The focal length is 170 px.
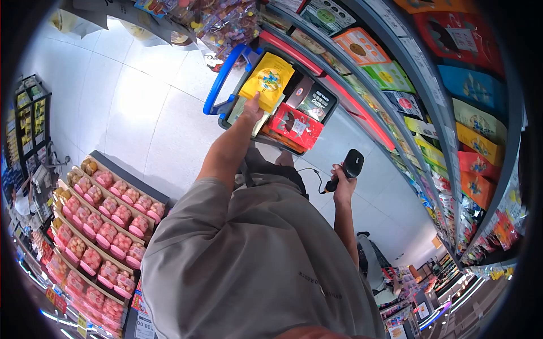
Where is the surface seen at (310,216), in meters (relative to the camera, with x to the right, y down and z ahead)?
(0.090, 0.097, 0.348)

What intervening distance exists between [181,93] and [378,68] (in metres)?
1.271

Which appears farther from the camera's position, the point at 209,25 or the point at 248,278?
the point at 209,25

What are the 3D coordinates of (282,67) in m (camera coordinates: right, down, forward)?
(0.061, -0.401, 0.589)

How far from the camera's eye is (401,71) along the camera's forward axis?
31.4cm

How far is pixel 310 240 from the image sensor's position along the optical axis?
0.971 feet

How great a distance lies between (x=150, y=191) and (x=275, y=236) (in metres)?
1.694

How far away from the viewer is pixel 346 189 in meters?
0.480

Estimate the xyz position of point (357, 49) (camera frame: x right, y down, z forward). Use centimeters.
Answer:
(26.2, -34.9, 36.0)

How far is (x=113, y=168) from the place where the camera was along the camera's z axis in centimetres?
127.3

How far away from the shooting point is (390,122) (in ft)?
2.608

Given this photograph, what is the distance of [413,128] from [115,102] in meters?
2.050

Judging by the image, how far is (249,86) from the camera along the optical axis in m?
0.599

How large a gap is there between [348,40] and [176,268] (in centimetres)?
61.3

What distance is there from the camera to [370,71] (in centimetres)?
45.1

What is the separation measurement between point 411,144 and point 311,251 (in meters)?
0.786

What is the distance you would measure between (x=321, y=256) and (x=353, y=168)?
1.036ft

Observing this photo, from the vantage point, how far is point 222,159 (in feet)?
1.252

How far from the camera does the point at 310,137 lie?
30.97 inches
